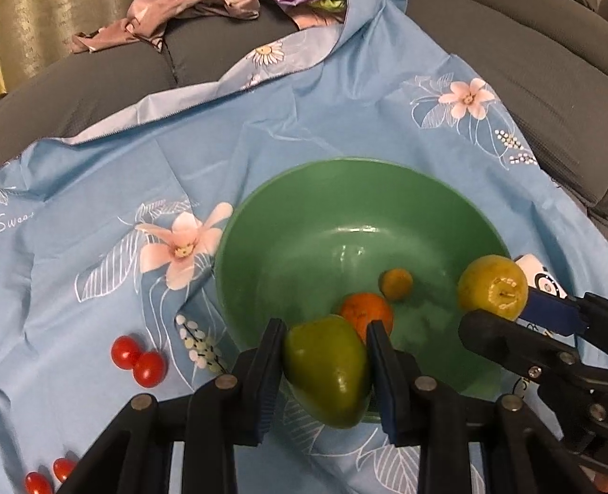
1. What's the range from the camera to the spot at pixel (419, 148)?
about 41.6 cm
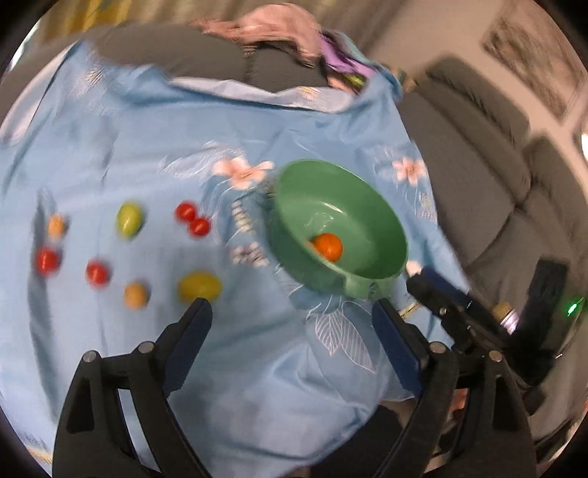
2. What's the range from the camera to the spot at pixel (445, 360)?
about 6.1 cm
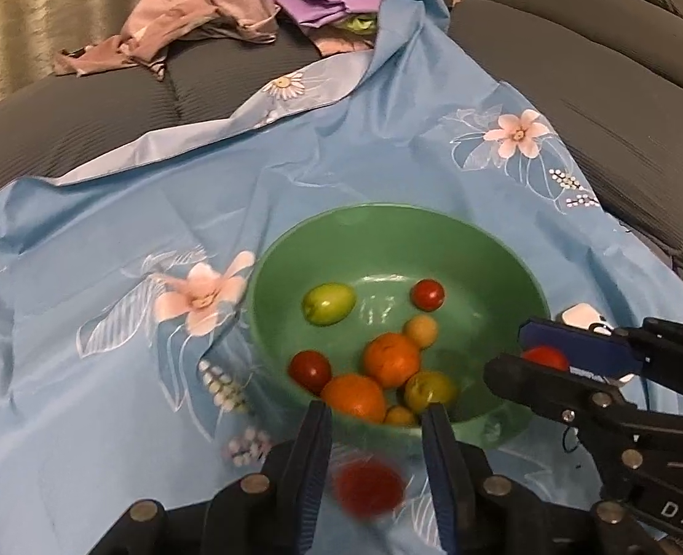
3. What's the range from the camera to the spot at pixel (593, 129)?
about 53.9 cm
